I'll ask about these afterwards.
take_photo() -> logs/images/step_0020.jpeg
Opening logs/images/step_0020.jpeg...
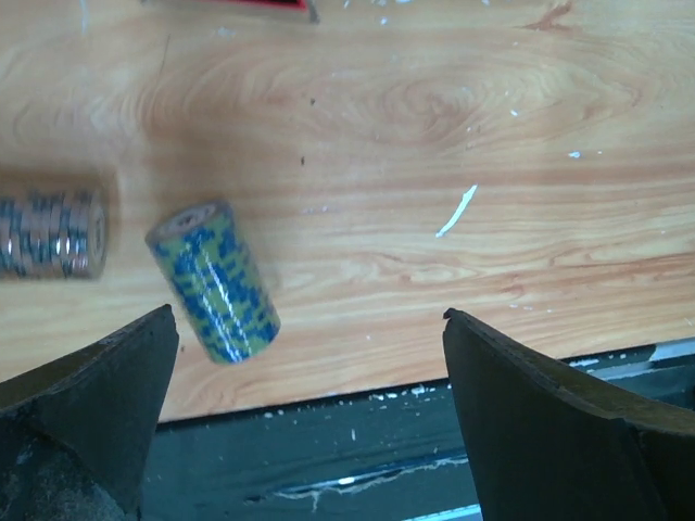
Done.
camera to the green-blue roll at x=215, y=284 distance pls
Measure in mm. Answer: 197 mm
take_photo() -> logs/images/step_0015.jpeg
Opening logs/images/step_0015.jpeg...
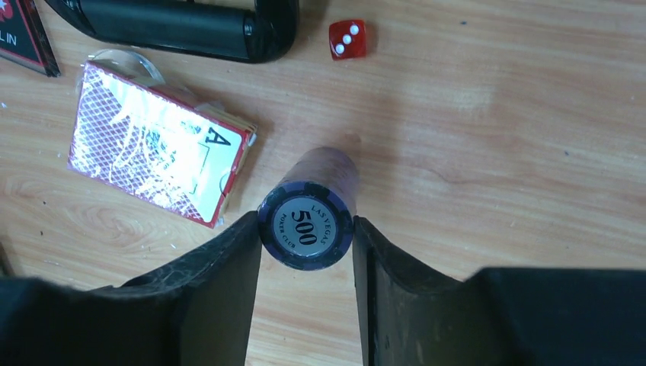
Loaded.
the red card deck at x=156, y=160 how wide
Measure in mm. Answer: 90 mm
